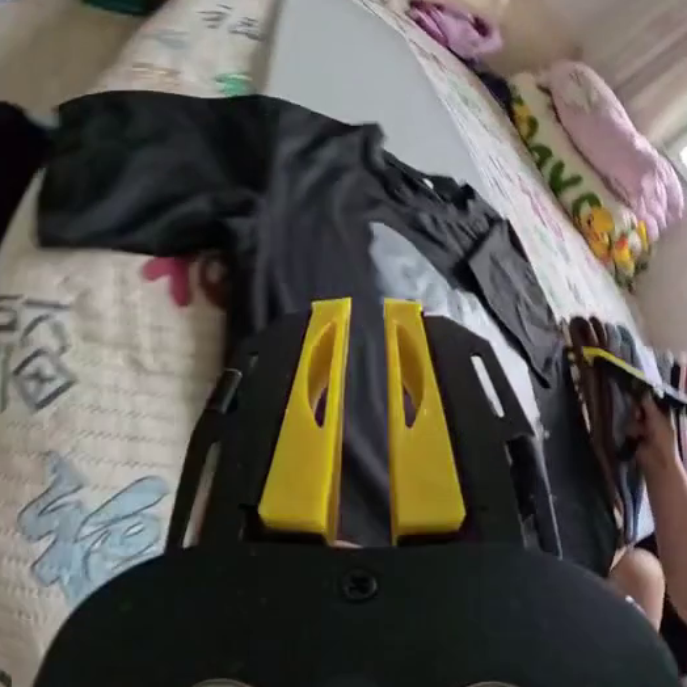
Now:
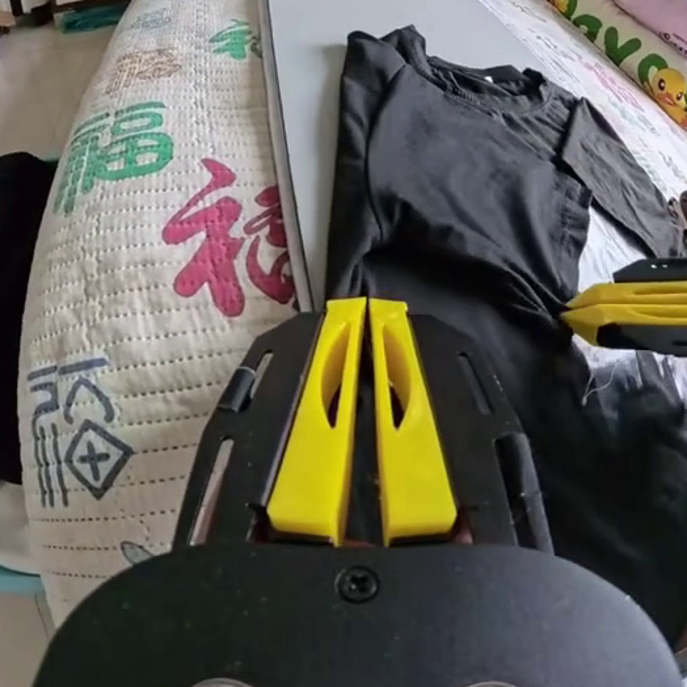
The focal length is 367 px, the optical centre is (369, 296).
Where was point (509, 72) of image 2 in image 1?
[448, 183]
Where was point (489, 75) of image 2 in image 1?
[430, 180]
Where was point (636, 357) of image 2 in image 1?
hidden
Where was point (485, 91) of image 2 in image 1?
[421, 192]
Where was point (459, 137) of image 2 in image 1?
[382, 223]
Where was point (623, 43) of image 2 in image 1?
[566, 177]
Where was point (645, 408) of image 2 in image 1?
hidden
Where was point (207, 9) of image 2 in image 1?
[219, 48]
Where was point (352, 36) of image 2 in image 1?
[330, 118]
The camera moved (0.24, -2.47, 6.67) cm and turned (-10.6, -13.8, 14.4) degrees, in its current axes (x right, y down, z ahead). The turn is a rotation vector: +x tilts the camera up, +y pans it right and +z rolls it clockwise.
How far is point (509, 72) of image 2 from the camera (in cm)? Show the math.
In image 1: (448, 183)
Lens distortion: too large to triangulate
Estimated depth ≈ 42.3 cm
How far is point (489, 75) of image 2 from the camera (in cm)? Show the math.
In image 1: (430, 180)
Lens distortion: too large to triangulate
Estimated depth ≈ 41.5 cm
